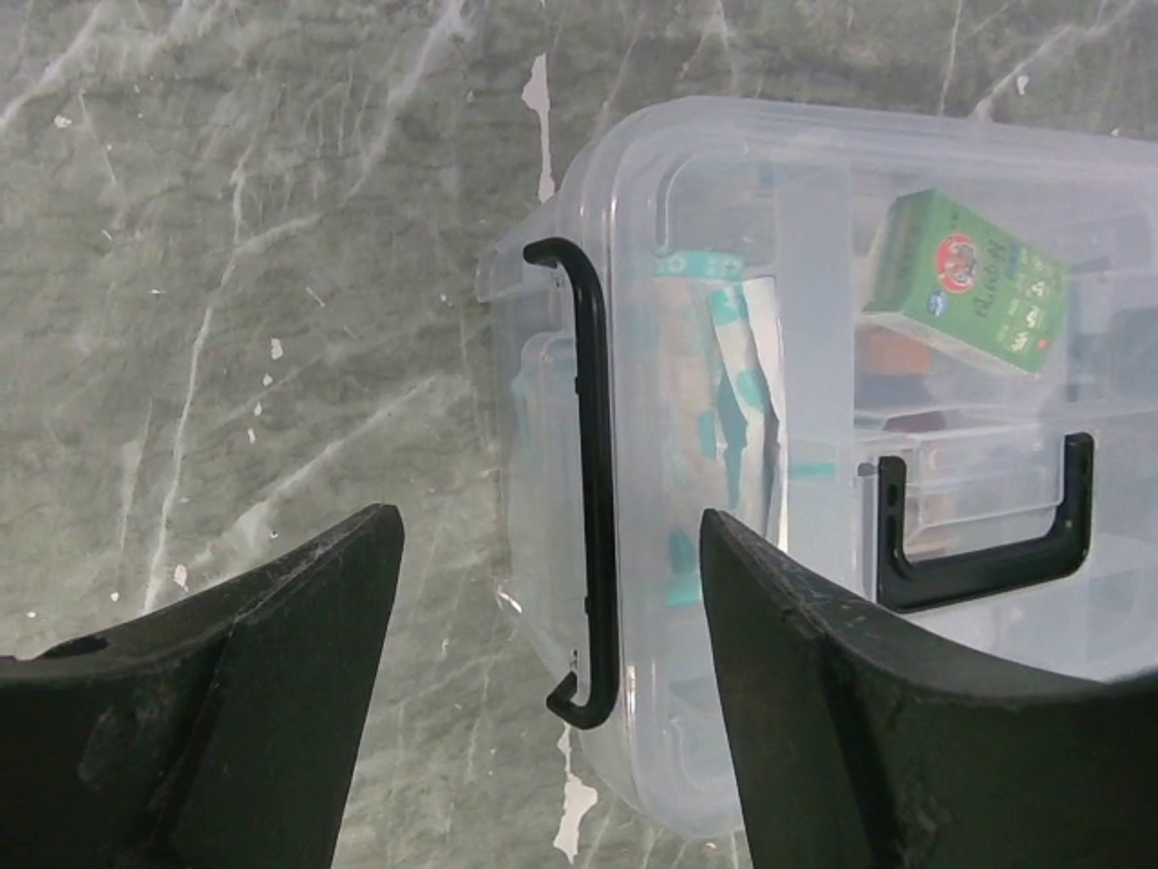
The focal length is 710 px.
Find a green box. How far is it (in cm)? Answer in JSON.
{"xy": [963, 288], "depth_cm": 18.6}
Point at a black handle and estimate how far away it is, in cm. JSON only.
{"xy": [552, 252], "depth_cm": 14.8}
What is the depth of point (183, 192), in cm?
22.6
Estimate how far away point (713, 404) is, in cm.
15.9
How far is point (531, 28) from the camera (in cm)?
26.2
